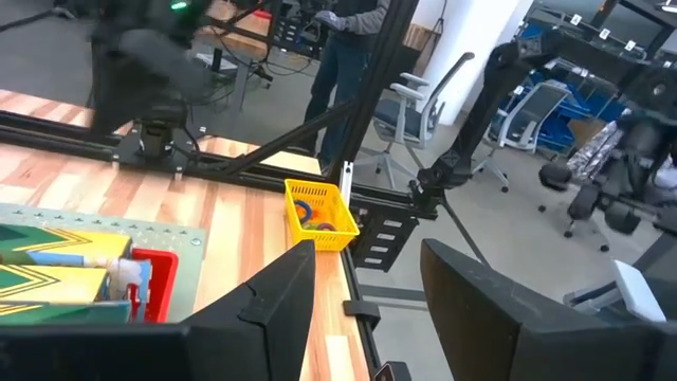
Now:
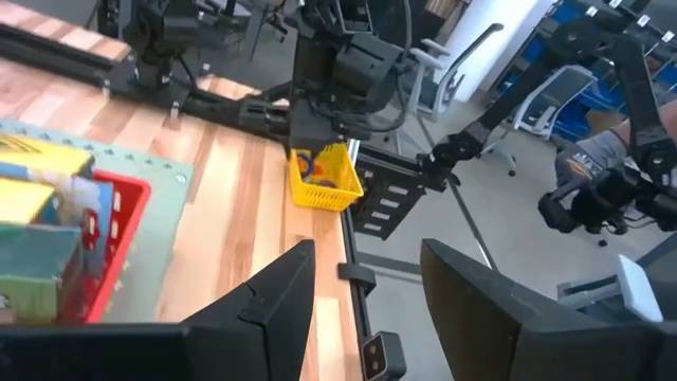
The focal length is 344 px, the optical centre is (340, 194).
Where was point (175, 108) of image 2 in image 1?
[178, 172]
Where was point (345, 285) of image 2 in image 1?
[352, 321]
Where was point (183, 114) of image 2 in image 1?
[186, 177]
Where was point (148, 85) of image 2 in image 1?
[153, 154]
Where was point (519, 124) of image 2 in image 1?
[504, 141]
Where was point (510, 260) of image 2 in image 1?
[515, 276]
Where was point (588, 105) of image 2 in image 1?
[568, 115]
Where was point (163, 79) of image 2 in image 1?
[166, 147]
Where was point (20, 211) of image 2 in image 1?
[85, 292]
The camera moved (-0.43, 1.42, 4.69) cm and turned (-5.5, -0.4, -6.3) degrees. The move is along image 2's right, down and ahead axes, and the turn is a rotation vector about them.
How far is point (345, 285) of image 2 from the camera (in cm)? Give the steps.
Same point in image 1: (352, 321)
Lens distortion: small
With the camera's turn undone = (352, 321) rotated by (5.5, 0.4, 6.3) degrees = (342, 285)
Shift in x = 342 - 345 = -3 px, too small to triangulate
Depth by eye ≈ 48.9 cm
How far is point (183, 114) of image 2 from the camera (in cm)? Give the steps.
Same point in image 1: (186, 177)
Lens distortion: small
With the camera's turn undone = (186, 177) rotated by (5.5, 0.4, 6.3) degrees = (192, 127)
Shift in y = 127 - 114 = 13 px
Pixels from centre = 127 - 194 = -67 px
Depth = (focal length · move down - pixels from centre · move ahead) / shift = (344 · 1.42 - (-67) · 4.69) / 13 = (488.48 - (-314.23)) / 13 = 802.71 / 13 = 61.7 cm
